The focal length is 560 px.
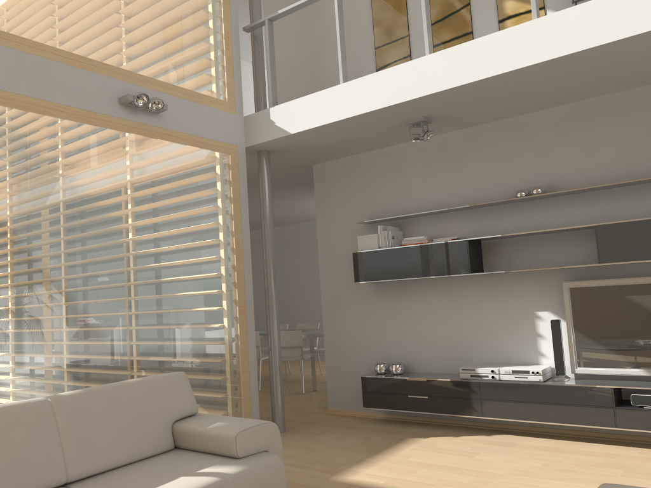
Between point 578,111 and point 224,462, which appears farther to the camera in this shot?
point 578,111

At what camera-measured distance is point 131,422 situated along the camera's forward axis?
10.2 feet

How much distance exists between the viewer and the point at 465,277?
5152 mm

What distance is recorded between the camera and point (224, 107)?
5.18 m

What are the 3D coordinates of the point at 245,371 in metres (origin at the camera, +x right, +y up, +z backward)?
(-0.72, -1.14, -5.05)

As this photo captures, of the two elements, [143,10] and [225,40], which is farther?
[225,40]

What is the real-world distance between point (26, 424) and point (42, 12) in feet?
9.10

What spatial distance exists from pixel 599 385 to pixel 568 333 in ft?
1.56

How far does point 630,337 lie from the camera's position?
425 centimetres

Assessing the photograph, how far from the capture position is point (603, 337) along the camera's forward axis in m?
4.37

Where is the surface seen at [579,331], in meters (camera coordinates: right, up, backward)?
(2.01, -0.69, -4.47)

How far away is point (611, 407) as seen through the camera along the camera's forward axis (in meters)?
4.13

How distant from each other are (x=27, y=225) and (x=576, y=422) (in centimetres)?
415

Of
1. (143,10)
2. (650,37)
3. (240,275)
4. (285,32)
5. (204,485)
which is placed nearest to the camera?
(204,485)

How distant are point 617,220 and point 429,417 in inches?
95.0

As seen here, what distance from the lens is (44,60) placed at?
3.85m

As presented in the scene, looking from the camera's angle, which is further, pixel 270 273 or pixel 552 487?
pixel 270 273

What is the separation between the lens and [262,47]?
18.4ft

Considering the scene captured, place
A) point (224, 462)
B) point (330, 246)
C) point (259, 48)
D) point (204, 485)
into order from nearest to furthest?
point (204, 485) → point (224, 462) → point (259, 48) → point (330, 246)

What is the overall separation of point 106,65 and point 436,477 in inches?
149

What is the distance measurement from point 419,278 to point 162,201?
233cm

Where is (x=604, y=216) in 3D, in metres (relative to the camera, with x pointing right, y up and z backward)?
(2.21, 0.21, -4.47)

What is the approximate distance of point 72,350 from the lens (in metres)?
3.80
